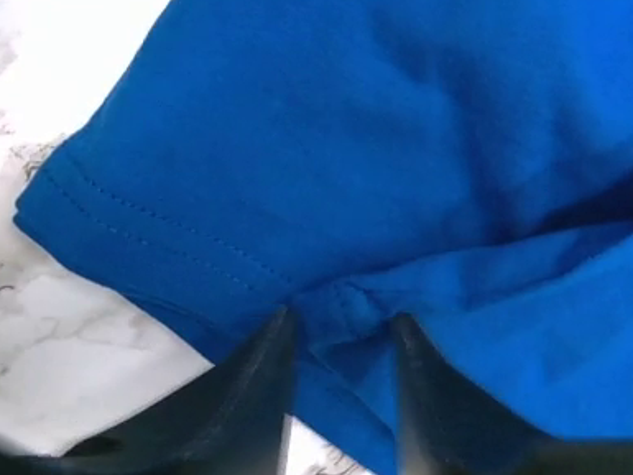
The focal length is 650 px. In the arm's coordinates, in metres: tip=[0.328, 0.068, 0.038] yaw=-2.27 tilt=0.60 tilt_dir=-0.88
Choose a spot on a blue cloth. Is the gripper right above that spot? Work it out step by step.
Blue cloth: at (548, 99)
Where the gripper would land: (339, 306)
Offset right in the picture ≈ 0.049 m
Offset up in the picture ≈ 0.050 m
Picture right, in the arm's axes = (cos(yaw), sin(yaw)) = (cos(-2.27), sin(-2.27)) = (-0.644, -0.765)
Picture up, in the arm's axes = (-sin(yaw), cos(yaw)) = (0.765, -0.644)
Move = offset right × picture right + offset up × picture up = 0.049 × (-0.644, -0.765) + 0.050 × (0.765, -0.644) = (0.007, -0.070) m
Goal = tip + move = (0.328, 0.068) + (0.007, -0.070) = (0.335, -0.002) m
Length of the move = √(0.007² + (-0.070)²) = 0.070 m
Lined up (within 0.02 m)? 0.070 ≥ 0.02, so no
